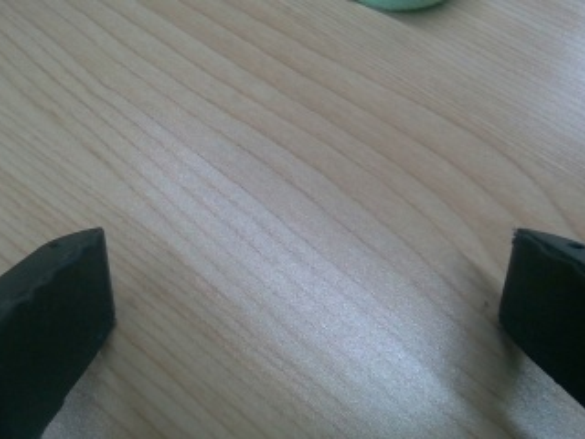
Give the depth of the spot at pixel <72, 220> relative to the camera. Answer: 0.104 metres
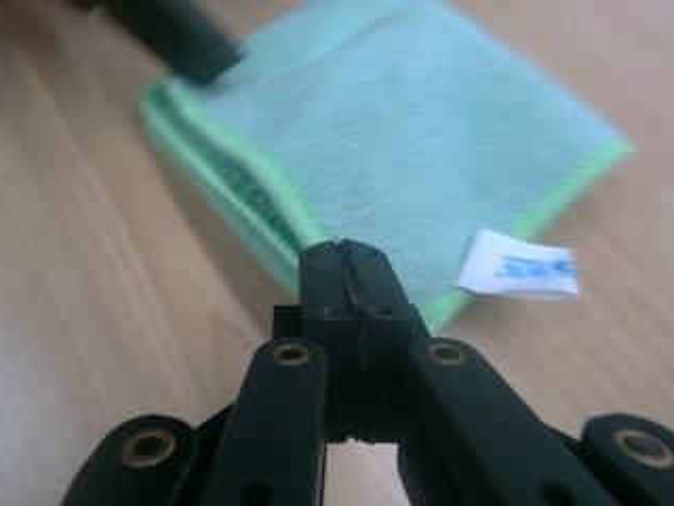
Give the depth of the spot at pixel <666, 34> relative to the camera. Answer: 0.227 metres
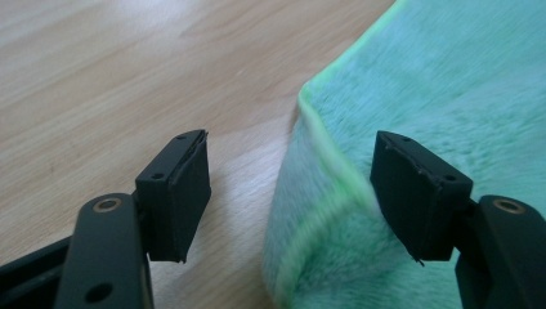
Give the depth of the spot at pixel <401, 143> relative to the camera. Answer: 0.088 metres
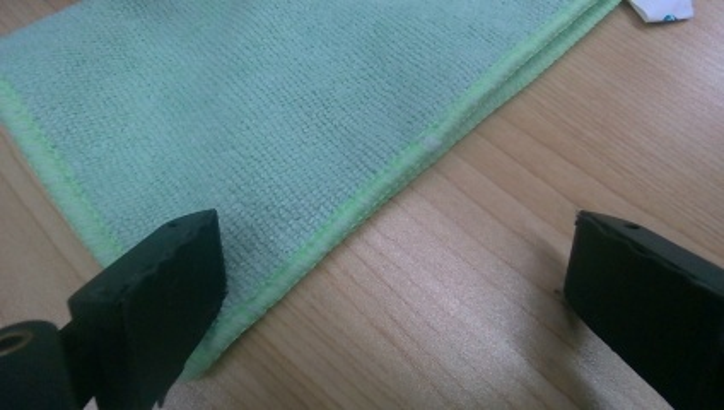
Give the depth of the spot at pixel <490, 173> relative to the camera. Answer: 0.112 metres
